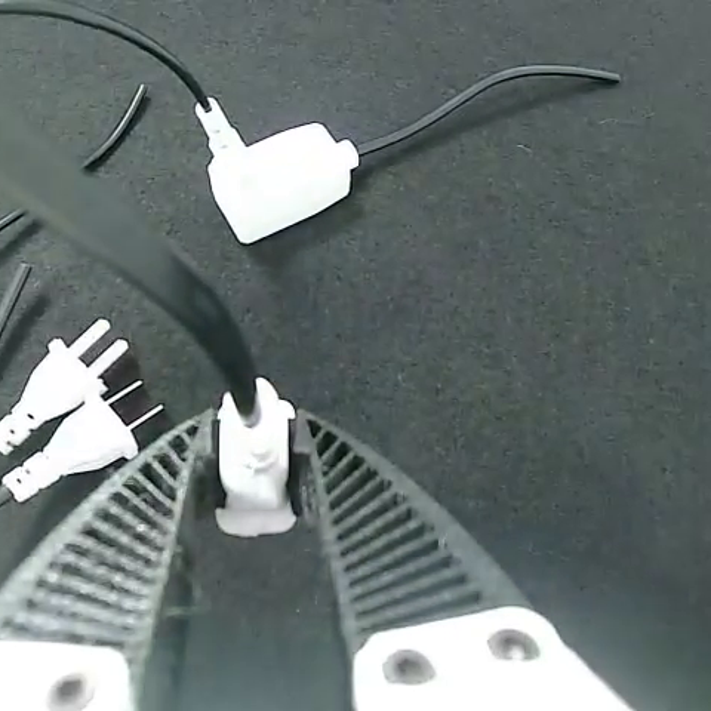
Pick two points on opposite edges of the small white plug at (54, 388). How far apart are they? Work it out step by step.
Actual size ≈ 1.8 cm
Opposite edges: (39, 363), (69, 411)
Size in pixels = √((69 - 39)² + (411 - 363)²) = 57 px
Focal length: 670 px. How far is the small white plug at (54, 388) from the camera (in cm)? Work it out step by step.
Depth = focal length · actual size / size in pixels = 670 · 1.8 / 57 = 21.2 cm
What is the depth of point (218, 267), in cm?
24.8
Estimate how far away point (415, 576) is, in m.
0.089
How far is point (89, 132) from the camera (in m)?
0.281
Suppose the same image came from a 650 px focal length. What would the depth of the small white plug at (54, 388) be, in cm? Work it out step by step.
Depth = focal length · actual size / size in pixels = 650 · 1.8 / 57 = 20.5 cm
